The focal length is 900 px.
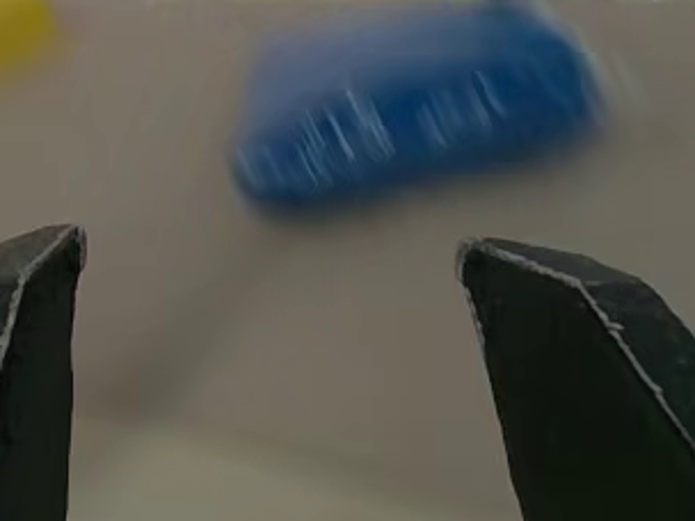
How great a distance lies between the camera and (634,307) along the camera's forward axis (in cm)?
8.0

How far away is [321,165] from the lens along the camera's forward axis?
1.242 feet

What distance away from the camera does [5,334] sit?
0.069m

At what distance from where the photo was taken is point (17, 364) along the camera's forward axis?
0.070 meters

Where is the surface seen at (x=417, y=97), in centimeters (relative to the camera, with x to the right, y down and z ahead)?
(2.9, -6.9, 38.1)

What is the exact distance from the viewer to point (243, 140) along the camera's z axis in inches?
15.49

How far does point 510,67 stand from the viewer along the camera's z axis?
1.257ft

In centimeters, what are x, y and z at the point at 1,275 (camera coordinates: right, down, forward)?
(-3.0, 0.2, 7.7)

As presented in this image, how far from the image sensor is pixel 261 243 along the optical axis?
39.8cm

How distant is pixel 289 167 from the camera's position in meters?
0.379

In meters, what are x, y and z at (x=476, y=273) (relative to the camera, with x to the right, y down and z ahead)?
(0.014, 0.001, 0.106)

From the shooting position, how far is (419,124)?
0.379 m
